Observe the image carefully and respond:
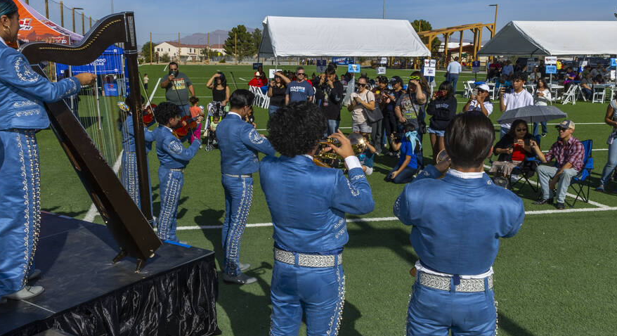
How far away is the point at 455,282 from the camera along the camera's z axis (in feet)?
7.46

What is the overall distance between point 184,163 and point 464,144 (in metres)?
3.04

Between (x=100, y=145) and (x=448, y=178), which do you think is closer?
(x=448, y=178)

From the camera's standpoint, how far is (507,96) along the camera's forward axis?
29.8 feet

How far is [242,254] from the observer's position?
518 cm

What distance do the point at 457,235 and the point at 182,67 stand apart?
57.1 metres

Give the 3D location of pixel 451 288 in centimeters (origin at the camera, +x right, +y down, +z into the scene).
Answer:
(63, 53, 228)

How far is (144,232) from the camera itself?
133 inches

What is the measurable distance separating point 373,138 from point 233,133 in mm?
6656

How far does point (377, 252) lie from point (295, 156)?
316 centimetres

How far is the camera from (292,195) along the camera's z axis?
2436 millimetres

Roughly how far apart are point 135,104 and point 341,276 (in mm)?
1861

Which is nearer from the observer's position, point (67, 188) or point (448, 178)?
point (448, 178)

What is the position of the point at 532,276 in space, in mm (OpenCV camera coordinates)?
(2103, 1021, 4886)

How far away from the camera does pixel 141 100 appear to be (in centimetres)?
354

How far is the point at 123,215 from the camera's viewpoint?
3.27m

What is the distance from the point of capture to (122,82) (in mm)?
3676

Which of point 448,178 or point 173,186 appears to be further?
point 173,186

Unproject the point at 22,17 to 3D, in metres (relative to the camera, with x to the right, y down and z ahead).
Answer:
(-8.44, -4.45, 14.13)

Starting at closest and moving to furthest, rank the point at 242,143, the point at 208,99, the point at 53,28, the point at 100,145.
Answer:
the point at 242,143
the point at 100,145
the point at 53,28
the point at 208,99

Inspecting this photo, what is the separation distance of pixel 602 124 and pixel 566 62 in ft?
68.6

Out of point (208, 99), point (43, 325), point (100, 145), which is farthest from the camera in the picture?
point (208, 99)

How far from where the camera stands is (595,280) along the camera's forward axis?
4807 millimetres
